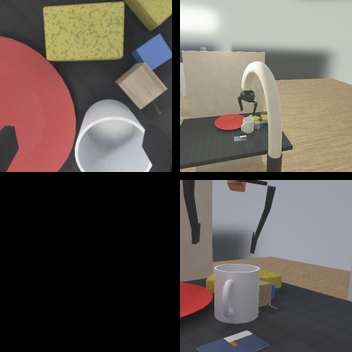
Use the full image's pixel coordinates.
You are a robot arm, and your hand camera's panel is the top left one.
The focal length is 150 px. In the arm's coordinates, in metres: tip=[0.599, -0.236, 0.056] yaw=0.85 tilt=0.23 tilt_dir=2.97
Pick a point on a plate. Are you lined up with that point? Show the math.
Plate: pixel (23, 104)
Where the gripper would land: (89, 103)
Error right in the picture ≈ -0.109 m
Error up in the picture ≈ -0.004 m
Picture right, in the arm's axes = (cos(yaw), sin(yaw)) = (cos(0.85), sin(0.85)) = (0.660, 0.751)
Picture up, in the arm's axes = (-sin(yaw), cos(yaw)) = (-0.751, 0.660)
Move = error right * picture right + error up * picture up = -0.109 * (0.660, 0.751) + (-0.004) * (-0.751, 0.660) = (-0.069, -0.084) m
Goal = tip + move = (0.599, -0.236) + (-0.069, -0.084) = (0.530, -0.320) m
Distance to move = sqrt((-0.069)^2 + (-0.084)^2) = 0.109 m
Lined up (within 0.02 m)? 0.109 >= 0.02, so no
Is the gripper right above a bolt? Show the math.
Bolt: pixel (156, 107)
Where the gripper would land: (89, 103)
Error right in the picture ≈ 0.098 m
Error up in the picture ≈ -0.002 m
Picture right, in the arm's axes = (cos(yaw), sin(yaw)) = (cos(0.85), sin(0.85)) = (0.660, 0.751)
Picture up, in the arm's axes = (-sin(yaw), cos(yaw)) = (-0.751, 0.660)
Move = error right * picture right + error up * picture up = 0.098 * (0.660, 0.751) + (-0.002) * (-0.751, 0.660) = (0.066, 0.072) m
Goal = tip + move = (0.599, -0.236) + (0.066, 0.072) = (0.665, -0.164) m
Distance to move = sqrt(0.066^2 + 0.072^2) = 0.098 m
Lined up (within 0.02 m)? 0.098 >= 0.02, so no
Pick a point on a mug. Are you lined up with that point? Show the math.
Mug: pixel (111, 146)
Where the gripper would land: (89, 103)
Error right in the picture ≈ 0.035 m
Error up in the picture ≈ -0.069 m
Picture right, in the arm's axes = (cos(yaw), sin(yaw)) = (cos(0.85), sin(0.85)) = (0.660, 0.751)
Picture up, in the arm's axes = (-sin(yaw), cos(yaw)) = (-0.751, 0.660)
Move = error right * picture right + error up * picture up = 0.035 * (0.660, 0.751) + (-0.069) * (-0.751, 0.660) = (0.075, -0.019) m
Goal = tip + move = (0.599, -0.236) + (0.075, -0.019) = (0.674, -0.255) m
Distance to move = sqrt(0.075^2 + (-0.019)^2) = 0.077 m
Lined up (within 0.02 m)? 0.077 >= 0.02, so no
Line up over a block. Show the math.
Block: pixel (141, 84)
Where the gripper would land: (89, 103)
Error right in the picture ≈ 0.063 m
Error up in the picture ≈ 0.034 m
Picture right, in the arm's axes = (cos(yaw), sin(yaw)) = (cos(0.85), sin(0.85)) = (0.660, 0.751)
Picture up, in the arm's axes = (-sin(yaw), cos(yaw)) = (-0.751, 0.660)
Move = error right * picture right + error up * picture up = 0.063 * (0.660, 0.751) + 0.034 * (-0.751, 0.660) = (0.016, 0.070) m
Goal = tip + move = (0.599, -0.236) + (0.016, 0.070) = (0.615, -0.166) m
Distance to move = sqrt(0.016^2 + 0.070^2) = 0.072 m
Lined up already (within 0.02 m)? 0.072 >= 0.02, so no
